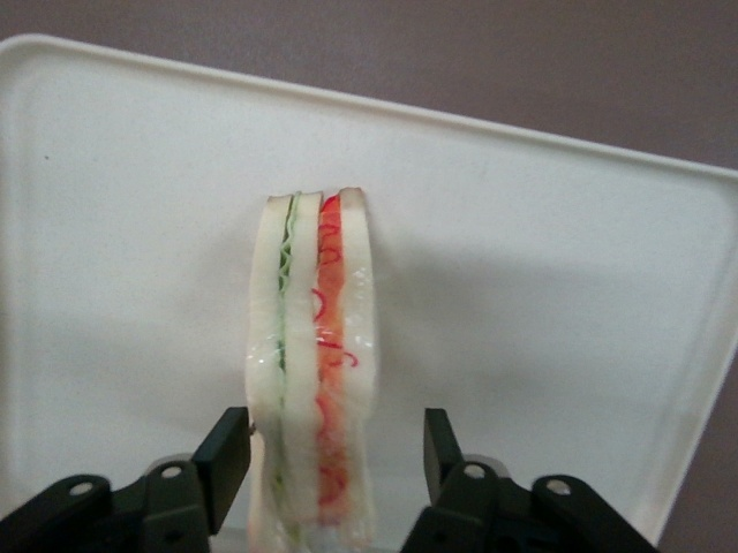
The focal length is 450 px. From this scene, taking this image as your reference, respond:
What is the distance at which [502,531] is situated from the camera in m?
0.10

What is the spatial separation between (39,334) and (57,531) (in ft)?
0.59

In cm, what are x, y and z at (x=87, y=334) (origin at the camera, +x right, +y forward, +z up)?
(-14.9, 23.3, -2.7)

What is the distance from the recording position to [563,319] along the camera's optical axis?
0.23 meters

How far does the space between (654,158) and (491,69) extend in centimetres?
9.1

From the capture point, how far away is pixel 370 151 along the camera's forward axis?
213 mm

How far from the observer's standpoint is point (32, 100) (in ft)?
0.67

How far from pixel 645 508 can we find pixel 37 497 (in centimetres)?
30.3

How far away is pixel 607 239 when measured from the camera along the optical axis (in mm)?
226

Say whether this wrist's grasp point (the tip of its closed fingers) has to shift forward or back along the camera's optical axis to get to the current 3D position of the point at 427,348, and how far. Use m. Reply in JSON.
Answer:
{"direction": "forward", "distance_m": 0.073}

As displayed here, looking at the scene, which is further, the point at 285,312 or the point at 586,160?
the point at 586,160

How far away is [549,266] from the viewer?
0.749 ft

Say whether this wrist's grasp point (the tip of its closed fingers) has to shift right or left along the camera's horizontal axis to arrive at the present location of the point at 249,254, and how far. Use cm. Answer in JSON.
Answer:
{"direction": "left", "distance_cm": 4.9}

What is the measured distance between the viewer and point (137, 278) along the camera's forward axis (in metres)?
0.23

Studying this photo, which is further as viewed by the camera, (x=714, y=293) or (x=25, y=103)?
(x=714, y=293)

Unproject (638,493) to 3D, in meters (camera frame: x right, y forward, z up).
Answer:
(0.158, 0.263, -0.125)

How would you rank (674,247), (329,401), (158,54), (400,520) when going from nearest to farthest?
(329,401), (158,54), (674,247), (400,520)

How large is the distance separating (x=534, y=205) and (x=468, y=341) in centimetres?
7.7

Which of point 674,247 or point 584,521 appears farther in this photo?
point 674,247

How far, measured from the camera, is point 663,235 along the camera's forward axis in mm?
226

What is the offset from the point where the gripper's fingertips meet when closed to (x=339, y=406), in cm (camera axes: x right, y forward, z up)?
(0.0, 0.2, 0.7)

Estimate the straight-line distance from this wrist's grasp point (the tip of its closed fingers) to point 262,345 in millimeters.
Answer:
42

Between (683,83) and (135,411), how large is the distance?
12.74 inches

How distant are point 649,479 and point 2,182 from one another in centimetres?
38.0

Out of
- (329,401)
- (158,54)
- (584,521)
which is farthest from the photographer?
(158,54)

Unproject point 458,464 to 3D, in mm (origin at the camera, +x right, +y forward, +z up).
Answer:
(22, 115, -47)

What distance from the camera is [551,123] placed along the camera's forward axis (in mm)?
213
